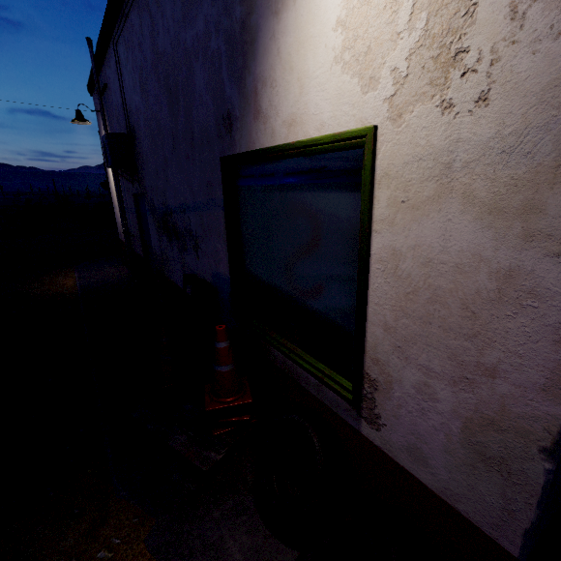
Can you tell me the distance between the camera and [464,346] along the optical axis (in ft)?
4.22

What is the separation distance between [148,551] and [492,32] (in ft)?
10.5

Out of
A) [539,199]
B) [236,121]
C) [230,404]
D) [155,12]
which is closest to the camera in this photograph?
[539,199]

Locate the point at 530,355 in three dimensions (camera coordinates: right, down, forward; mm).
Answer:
(893, 268, 1094)

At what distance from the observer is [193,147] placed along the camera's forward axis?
334 centimetres

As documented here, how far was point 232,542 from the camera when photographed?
2071 millimetres

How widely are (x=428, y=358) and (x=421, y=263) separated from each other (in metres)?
0.45

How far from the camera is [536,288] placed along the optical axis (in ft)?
3.43

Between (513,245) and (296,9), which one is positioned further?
(296,9)

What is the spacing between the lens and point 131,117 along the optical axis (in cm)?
545

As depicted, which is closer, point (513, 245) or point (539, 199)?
point (539, 199)

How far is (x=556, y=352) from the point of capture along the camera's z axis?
40.6 inches

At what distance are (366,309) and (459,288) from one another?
0.53m

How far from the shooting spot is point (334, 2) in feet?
4.96

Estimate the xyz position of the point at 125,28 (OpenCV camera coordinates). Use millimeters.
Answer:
(-2298, -3730, 4662)

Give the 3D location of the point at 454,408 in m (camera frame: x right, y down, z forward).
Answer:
(0.78, 0.58, 1.38)

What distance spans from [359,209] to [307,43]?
0.95 m

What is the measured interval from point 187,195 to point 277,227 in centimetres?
191

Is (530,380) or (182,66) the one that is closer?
(530,380)

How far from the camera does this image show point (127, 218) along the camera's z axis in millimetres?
7951

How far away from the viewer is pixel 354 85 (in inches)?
59.2

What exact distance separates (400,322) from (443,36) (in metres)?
1.17

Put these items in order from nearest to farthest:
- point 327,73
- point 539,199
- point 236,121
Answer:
point 539,199 → point 327,73 → point 236,121
